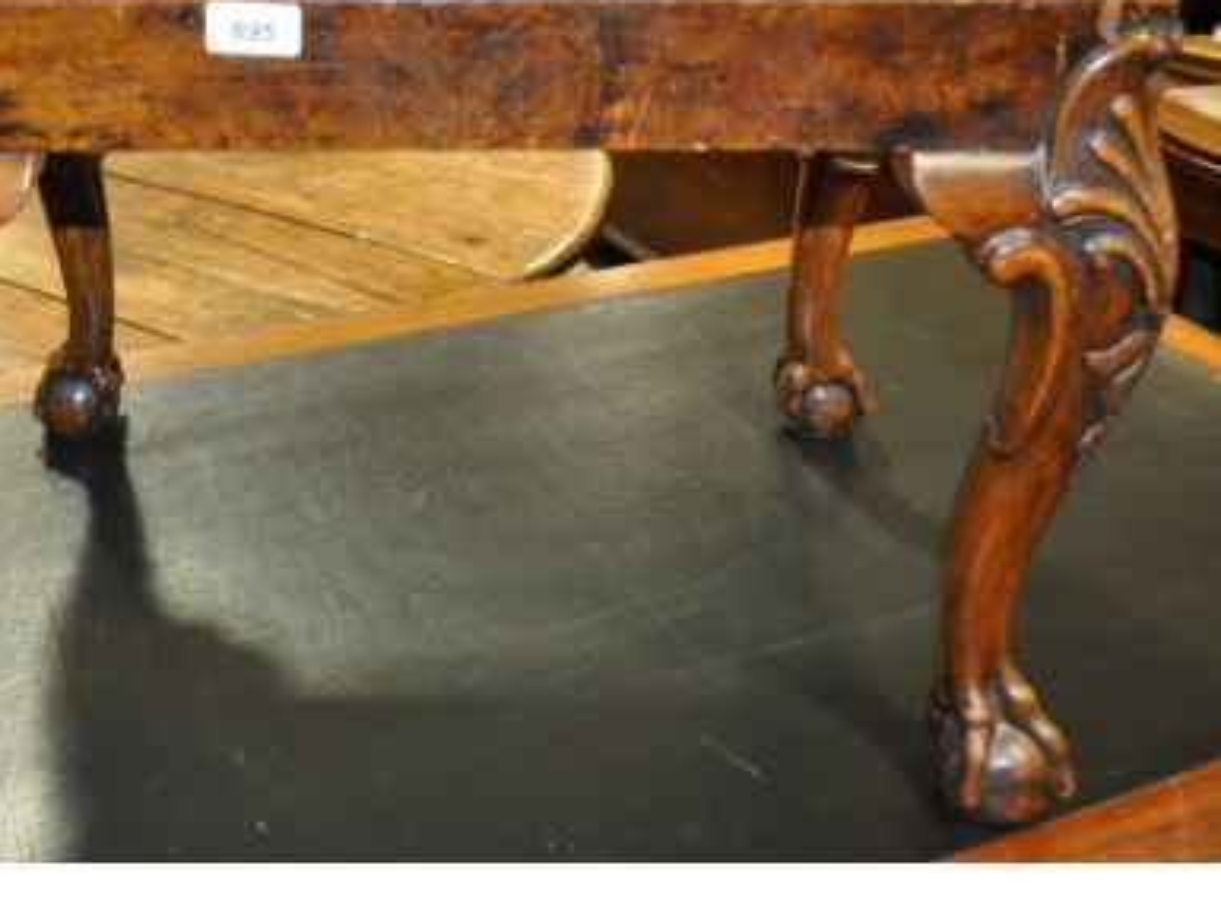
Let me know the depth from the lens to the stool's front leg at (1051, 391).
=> 98.1cm.
